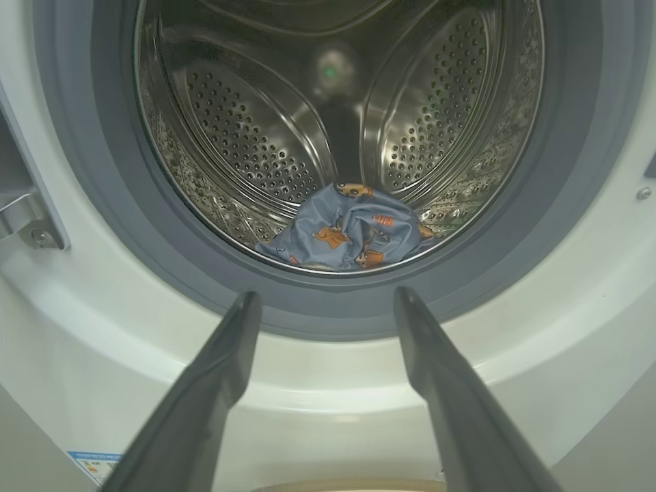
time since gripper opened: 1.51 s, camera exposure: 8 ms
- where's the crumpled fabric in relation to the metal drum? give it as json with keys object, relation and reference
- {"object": "crumpled fabric", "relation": "in", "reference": "metal drum"}
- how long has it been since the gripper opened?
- it's been 1.51 s since the gripper opened.
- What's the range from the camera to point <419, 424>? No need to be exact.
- roughly 0.31 m
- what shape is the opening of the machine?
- round
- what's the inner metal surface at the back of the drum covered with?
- lots of small round holes
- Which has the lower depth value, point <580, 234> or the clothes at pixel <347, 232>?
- point <580, 234>
